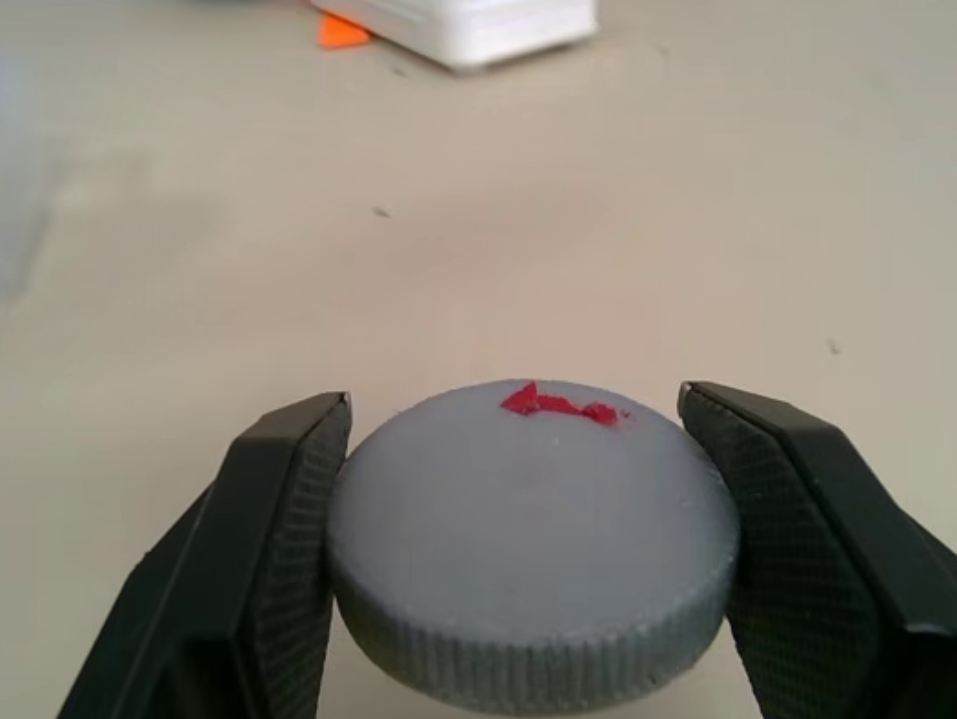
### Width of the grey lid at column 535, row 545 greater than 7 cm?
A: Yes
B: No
B

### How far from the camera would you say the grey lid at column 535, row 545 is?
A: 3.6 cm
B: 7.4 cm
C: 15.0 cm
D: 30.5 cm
B

